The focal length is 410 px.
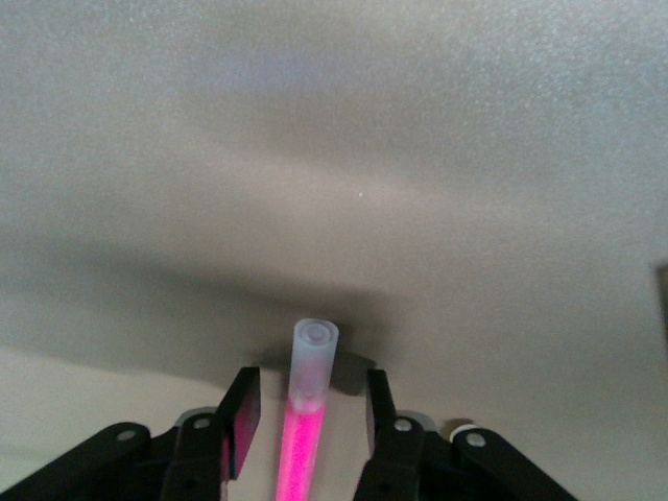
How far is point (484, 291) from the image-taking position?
138 mm

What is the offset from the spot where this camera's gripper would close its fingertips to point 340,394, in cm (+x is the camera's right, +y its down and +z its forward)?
(1.2, -0.5, 0.2)

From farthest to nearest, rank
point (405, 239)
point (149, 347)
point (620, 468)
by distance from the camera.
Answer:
point (620, 468)
point (149, 347)
point (405, 239)

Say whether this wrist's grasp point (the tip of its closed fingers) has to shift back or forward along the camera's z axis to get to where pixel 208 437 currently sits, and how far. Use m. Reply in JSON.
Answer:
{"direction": "back", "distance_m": 0.054}

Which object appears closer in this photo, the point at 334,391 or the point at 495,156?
the point at 495,156

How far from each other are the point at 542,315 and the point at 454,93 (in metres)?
0.085

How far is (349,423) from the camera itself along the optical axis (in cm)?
17.5

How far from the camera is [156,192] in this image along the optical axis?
4.81 inches

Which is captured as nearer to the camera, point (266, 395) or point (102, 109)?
point (102, 109)

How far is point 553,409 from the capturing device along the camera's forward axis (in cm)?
16.7

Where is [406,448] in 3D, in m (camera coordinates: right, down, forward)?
(0.018, 0.050, 0.105)

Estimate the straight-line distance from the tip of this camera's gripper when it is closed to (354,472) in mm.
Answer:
56

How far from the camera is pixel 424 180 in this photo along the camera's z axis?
0.118 meters

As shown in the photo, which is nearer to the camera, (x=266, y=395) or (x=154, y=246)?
(x=154, y=246)

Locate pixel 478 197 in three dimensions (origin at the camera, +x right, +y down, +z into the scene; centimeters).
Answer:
(4.2, -1.7, 12.0)

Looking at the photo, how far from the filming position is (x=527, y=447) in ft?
0.591

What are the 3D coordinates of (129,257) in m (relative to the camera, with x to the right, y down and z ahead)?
(-0.069, 0.001, 0.134)

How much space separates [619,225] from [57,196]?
0.173m

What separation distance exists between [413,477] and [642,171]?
0.343 feet

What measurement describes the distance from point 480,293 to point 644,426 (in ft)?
0.348

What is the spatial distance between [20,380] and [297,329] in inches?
4.88

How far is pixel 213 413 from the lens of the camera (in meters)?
0.122

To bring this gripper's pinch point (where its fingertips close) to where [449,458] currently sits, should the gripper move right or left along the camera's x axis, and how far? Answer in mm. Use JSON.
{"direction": "right", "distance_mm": 41}

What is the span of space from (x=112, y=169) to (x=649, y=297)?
0.586 feet

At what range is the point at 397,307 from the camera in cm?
14.2

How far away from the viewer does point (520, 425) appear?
173mm

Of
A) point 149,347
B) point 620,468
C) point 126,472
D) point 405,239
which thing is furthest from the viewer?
point 620,468
